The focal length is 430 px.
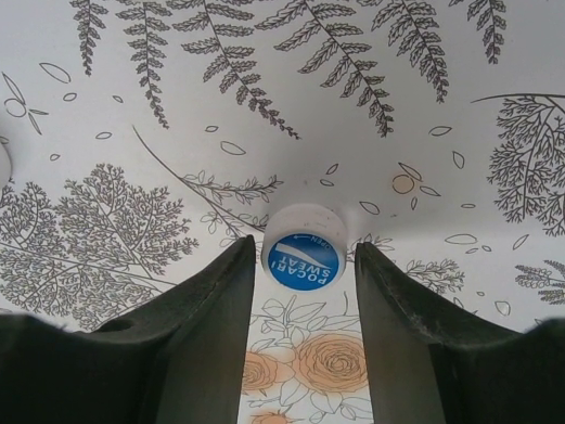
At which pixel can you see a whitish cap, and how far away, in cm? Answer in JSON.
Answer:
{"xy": [304, 256], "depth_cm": 13.7}

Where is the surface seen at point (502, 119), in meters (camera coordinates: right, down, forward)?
(0.069, -0.029, 0.127)

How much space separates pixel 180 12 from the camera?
0.403ft

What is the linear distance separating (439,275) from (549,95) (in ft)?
0.242

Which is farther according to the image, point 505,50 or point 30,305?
point 30,305

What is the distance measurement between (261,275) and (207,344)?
0.290ft

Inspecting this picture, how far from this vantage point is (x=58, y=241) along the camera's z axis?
0.565 ft

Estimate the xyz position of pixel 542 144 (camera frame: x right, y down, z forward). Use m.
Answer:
(0.083, -0.021, 0.130)

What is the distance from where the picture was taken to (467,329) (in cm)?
7.2

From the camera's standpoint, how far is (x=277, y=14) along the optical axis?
0.393 feet

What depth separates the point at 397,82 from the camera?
12.6 cm

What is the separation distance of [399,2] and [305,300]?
114 mm

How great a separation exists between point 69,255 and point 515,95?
0.172 metres

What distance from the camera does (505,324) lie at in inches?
6.65

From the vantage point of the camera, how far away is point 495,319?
0.168 m

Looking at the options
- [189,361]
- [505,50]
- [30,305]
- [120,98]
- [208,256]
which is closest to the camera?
[189,361]

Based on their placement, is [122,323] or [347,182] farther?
[347,182]

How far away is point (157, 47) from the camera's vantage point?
129 millimetres
